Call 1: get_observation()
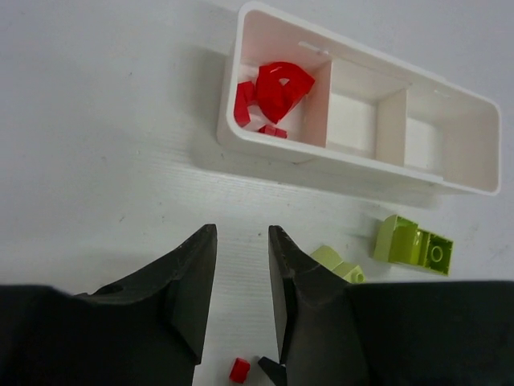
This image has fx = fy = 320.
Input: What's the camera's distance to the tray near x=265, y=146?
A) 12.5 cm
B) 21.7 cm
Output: B
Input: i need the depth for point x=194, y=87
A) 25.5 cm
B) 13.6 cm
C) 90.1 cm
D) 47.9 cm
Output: A
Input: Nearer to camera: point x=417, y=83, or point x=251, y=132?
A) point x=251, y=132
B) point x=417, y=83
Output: A
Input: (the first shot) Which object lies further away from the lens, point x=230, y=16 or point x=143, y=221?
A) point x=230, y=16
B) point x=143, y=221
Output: A
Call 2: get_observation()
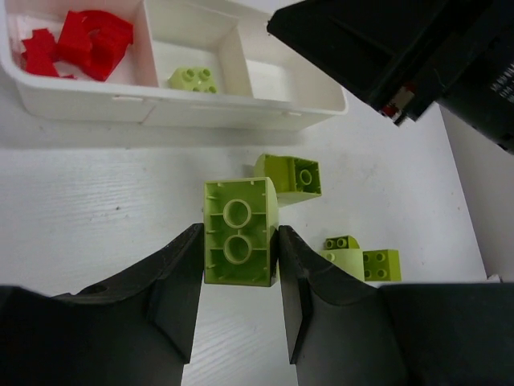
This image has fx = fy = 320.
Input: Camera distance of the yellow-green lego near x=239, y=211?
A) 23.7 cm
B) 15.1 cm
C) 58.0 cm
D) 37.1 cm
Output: B
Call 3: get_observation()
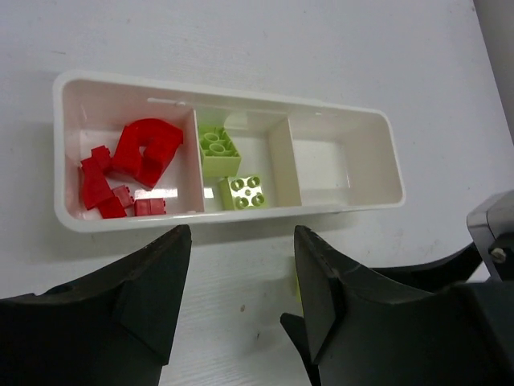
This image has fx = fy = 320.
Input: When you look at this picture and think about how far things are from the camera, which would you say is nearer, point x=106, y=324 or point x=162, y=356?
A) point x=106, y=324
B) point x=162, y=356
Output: A
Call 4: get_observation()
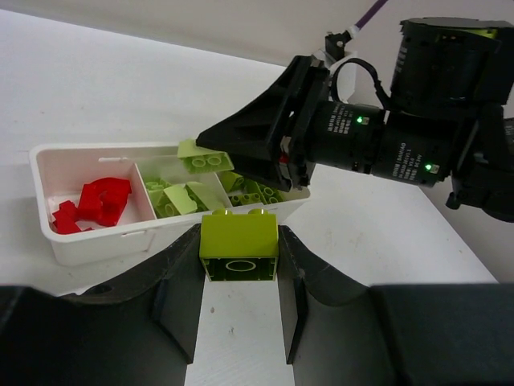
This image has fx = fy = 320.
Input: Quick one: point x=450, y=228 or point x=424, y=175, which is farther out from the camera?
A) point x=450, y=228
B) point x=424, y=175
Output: A
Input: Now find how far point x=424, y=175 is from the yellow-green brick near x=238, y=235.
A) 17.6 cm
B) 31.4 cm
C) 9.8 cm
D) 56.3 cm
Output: A
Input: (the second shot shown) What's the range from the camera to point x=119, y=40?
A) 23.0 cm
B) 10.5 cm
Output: A
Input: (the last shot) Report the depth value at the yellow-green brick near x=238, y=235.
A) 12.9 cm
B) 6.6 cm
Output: A
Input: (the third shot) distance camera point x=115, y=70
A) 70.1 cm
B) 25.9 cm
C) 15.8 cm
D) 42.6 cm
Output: B
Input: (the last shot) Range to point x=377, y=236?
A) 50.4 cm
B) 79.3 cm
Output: A
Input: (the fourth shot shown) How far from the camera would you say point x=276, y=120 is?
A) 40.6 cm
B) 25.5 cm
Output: B
